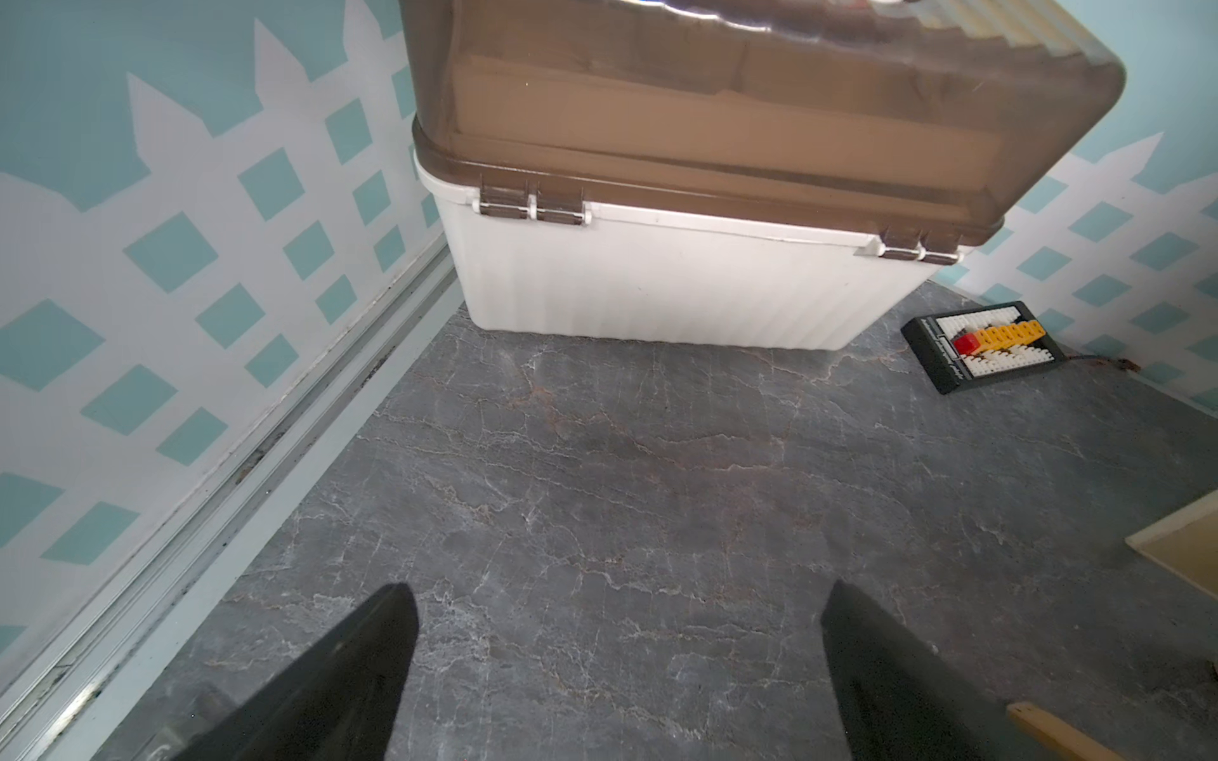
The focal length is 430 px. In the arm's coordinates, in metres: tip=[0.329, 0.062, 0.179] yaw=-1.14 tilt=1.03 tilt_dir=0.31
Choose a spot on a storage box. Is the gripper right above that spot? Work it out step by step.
Storage box: pixel (658, 290)
Where the gripper would land: (555, 632)
Offset right in the image ≈ 0.047 m
Offset up in the image ≈ 0.176 m
Image right, in the arm's axes = (cos(yaw), sin(yaw)) = (cos(-1.14), sin(-1.14)) = (0.418, -0.909)
Image up, in the arm's axes = (-sin(yaw), cos(yaw)) = (0.909, 0.418)
Move = offset right × image right + offset up × image up = 0.047 × (0.418, -0.909) + 0.176 × (0.909, 0.418) = (0.180, 0.031) m
Target = tip + move = (0.329, 0.062) + (0.180, 0.031) = (0.509, 0.093) m
Distance to move = √(0.180² + 0.031²) = 0.183 m
Lined up (within 0.02 m)? 0.183 ≥ 0.02, so no
